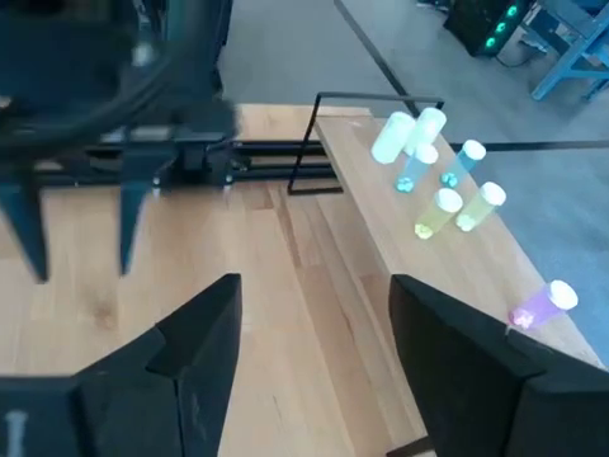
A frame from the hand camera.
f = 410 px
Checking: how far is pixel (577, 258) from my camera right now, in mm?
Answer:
2220
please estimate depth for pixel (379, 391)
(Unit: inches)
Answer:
20.0
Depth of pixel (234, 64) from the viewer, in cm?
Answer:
239.0
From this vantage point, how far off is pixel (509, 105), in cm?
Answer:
304.9
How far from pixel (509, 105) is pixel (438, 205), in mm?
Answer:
3060
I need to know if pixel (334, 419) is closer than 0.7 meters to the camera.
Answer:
Yes
